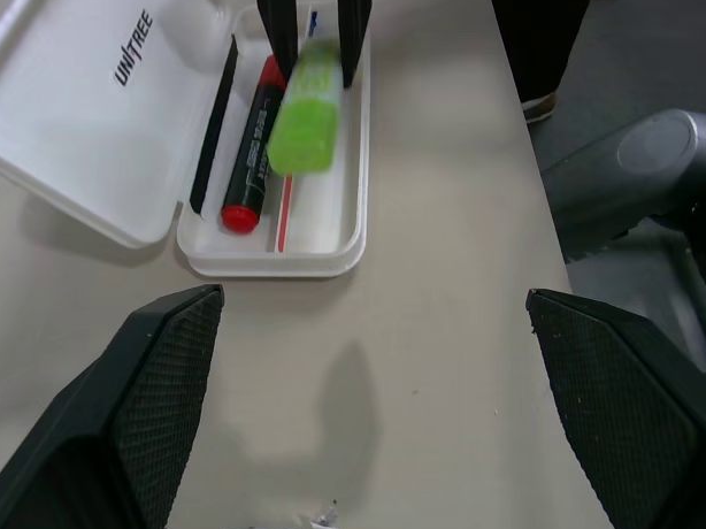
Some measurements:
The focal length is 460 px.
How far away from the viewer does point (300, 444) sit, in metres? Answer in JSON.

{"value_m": 0.179}

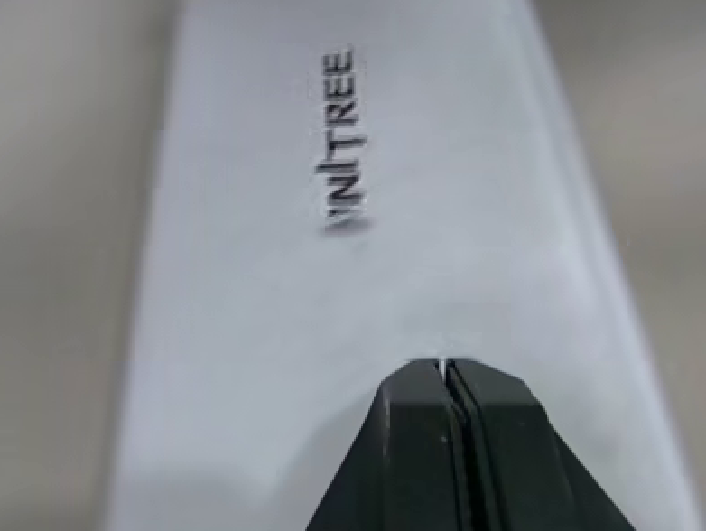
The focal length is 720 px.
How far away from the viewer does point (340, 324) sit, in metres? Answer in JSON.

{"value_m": 0.113}

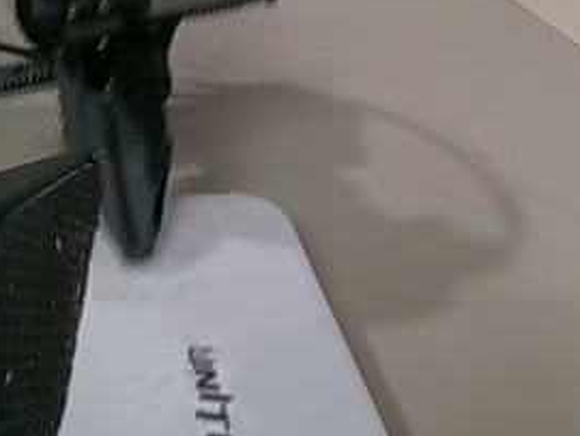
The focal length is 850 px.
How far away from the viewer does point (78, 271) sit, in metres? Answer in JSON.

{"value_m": 0.095}

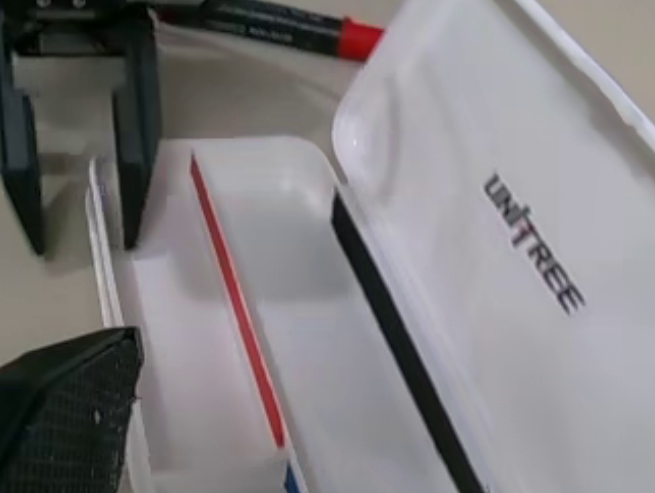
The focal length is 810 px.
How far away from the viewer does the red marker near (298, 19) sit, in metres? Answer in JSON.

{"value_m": 0.407}

